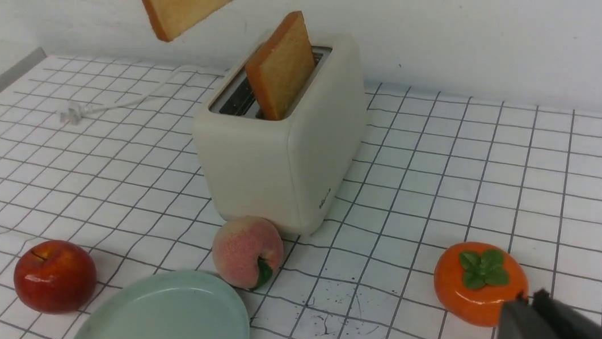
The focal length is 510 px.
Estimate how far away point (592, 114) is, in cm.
70.2
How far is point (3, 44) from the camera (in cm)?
111.4
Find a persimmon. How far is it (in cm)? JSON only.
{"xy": [480, 280], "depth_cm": 48.1}
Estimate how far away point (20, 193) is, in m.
0.75
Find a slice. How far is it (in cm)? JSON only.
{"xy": [281, 64], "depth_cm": 53.0}
